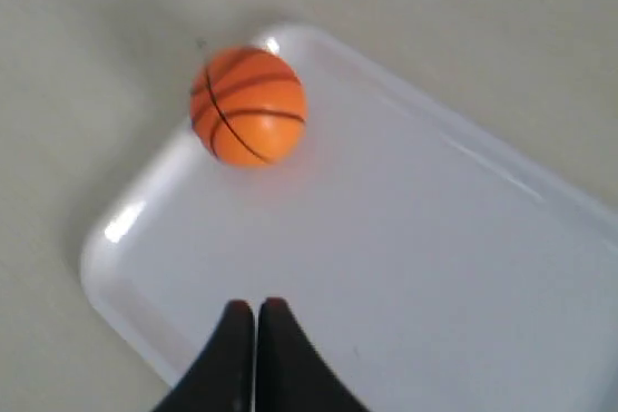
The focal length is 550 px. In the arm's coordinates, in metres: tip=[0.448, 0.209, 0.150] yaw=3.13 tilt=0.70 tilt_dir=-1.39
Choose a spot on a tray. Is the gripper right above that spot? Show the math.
Tray: at (406, 239)
Where the gripper would land: (301, 366)
Offset right in the image ≈ 0.054 m
Offset up in the image ≈ 0.062 m
Image right, in the arm's axes = (cos(yaw), sin(yaw)) = (cos(3.13), sin(3.13)) = (-1.000, 0.012)
Image up, in the arm's axes = (-sin(yaw), cos(yaw)) = (-0.012, -1.000)
Move = offset right * image right + offset up * image up = 0.054 * (-1.000, 0.012) + 0.062 * (-0.012, -1.000) = (-0.055, -0.061) m
New position = tip + move = (0.448, 0.209) + (-0.055, -0.061) = (0.393, 0.148) m
Length of the move = sqrt((-0.055)^2 + (-0.061)^2) = 0.082 m
Lined up (within 0.02 m)? 0.082 >= 0.02, so no
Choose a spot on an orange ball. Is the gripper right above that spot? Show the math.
Orange ball: at (247, 104)
Where the gripper would land: (301, 366)
Offset right in the image ≈ -0.020 m
Offset up in the image ≈ 0.112 m
Image right, in the arm's axes = (cos(yaw), sin(yaw)) = (cos(3.13), sin(3.13)) = (-1.000, 0.012)
Image up, in the arm's axes = (-sin(yaw), cos(yaw)) = (-0.012, -1.000)
Move = offset right * image right + offset up * image up = -0.020 * (-1.000, 0.012) + 0.112 * (-0.012, -1.000) = (0.019, -0.112) m
New position = tip + move = (0.448, 0.209) + (0.019, -0.112) = (0.467, 0.097) m
Length of the move = sqrt(0.019^2 + (-0.112)^2) = 0.114 m
Lined up (within 0.02 m)? 0.114 >= 0.02, so no
